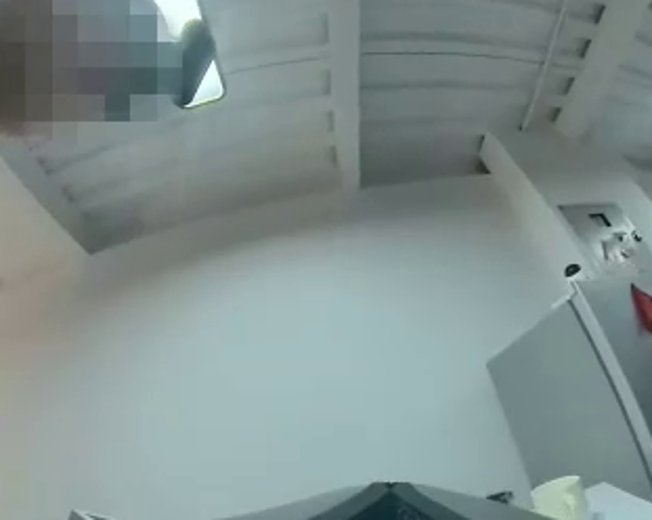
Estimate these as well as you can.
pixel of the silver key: Not found
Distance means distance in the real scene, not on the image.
spatial distance the point at (118, 437) to the point at (248, 307): 2.8 feet
the point at (516, 160) depth from viewpoint: 5.6 feet
cup in frame: Yes
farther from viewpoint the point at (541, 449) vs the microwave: Not found
